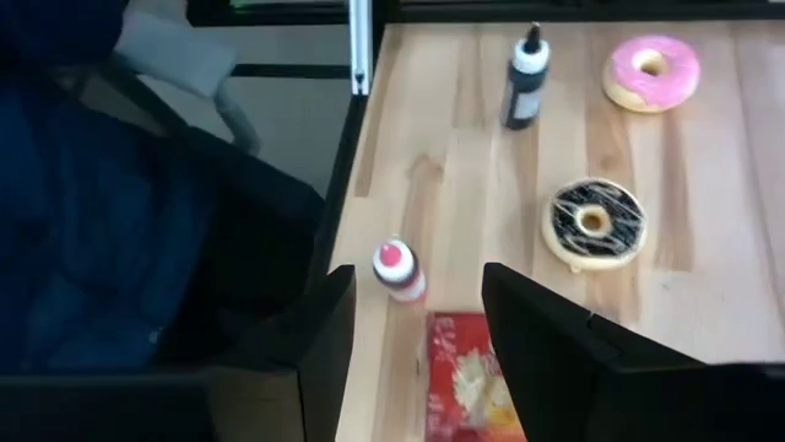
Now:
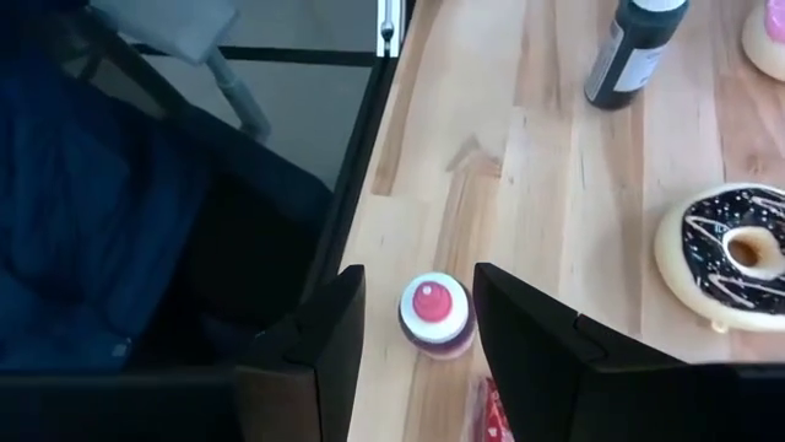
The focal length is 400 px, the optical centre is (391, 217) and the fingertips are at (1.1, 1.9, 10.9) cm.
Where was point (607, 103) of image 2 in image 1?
[514, 126]
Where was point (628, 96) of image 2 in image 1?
[528, 121]
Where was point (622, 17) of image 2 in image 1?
[510, 75]
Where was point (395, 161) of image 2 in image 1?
[369, 173]
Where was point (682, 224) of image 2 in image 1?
[551, 205]
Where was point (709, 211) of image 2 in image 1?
[567, 196]
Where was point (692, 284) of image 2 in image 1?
[558, 243]
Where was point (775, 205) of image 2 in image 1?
[606, 191]
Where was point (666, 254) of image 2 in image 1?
[545, 226]
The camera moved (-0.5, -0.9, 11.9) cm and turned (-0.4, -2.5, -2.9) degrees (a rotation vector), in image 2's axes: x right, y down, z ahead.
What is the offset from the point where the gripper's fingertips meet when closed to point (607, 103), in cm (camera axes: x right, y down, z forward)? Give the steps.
In image 1: (514, 126)
Lens distortion: small
Corrected for the turn = (514, 126) rotated by (0.4, 2.5, 2.9) degrees = (538, 129)
Disparity in x = 538 - 607 = -69 px
Pixels from centre = 538 - 391 = 147 px
Depth = (focal length * move right - pixels from centre * move ahead) / disparity = (400 * (-0.5) - 147 * 11.9) / (-69) = (-200 - 1749.3) / (-69) = -1949.3 / (-69) = 28.3 cm
Right of the camera ~ 15.5 cm
Down from the camera ~ -8.2 cm
From the fingertips = (right, down, depth) - fingertips = (15.5, -8.2, 28.3) - (1.1, 1.9, 10.9) = (14.4, -10.1, 17.4) cm
Between the fingers? no
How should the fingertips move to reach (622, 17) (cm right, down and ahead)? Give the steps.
In image 1: (510, 75)
Lens distortion: small
Corrected for the turn = (510, 75) rotated by (0.4, 2.5, 2.9) degrees = (537, 77)
Disparity in x = 537 - 622 = -85 px
Pixels from centre = 537 - 391 = 146 px
Depth = (focal length * move right - pixels from centre * move ahead) / disparity = (400 * (-0.5) - 146 * 11.9) / (-85) = (-200 - 1737.4) / (-85) = -1937.4 / (-85) = 22.8 cm
Right of the camera ~ 13.4 cm
Down from the camera ~ -11.6 cm
From the fingertips = (right, down, depth) - fingertips = (13.4, -11.6, 22.8) - (1.1, 1.9, 10.9) = (12.3, -13.5, 11.9) cm
Between the fingers? no
